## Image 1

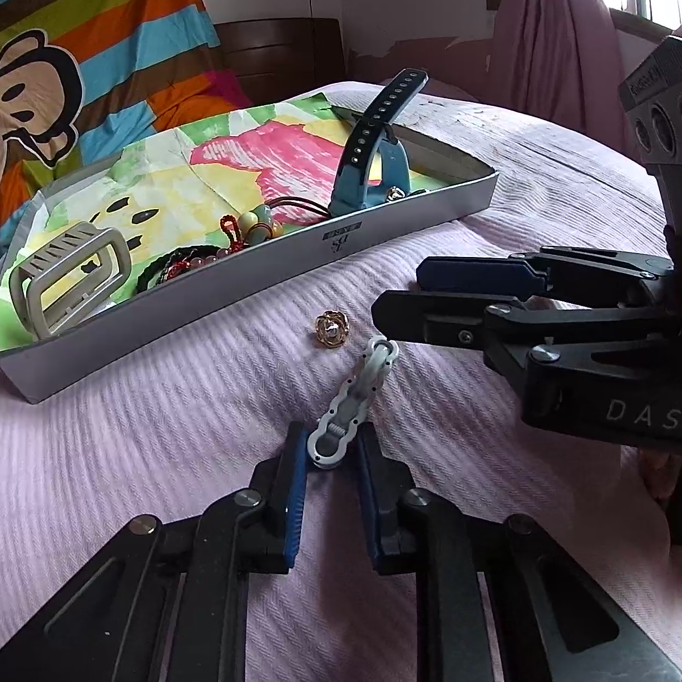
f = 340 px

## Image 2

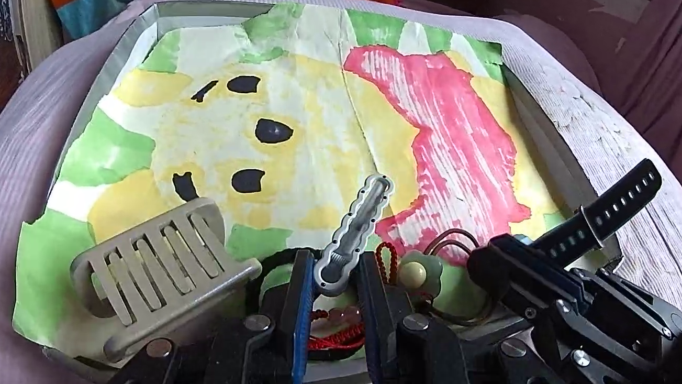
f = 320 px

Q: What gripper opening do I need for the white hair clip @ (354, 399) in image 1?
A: Something like 0.5 in.
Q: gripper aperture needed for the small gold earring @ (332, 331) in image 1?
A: The small gold earring @ (332, 331) in image 1: about 0.5 in.
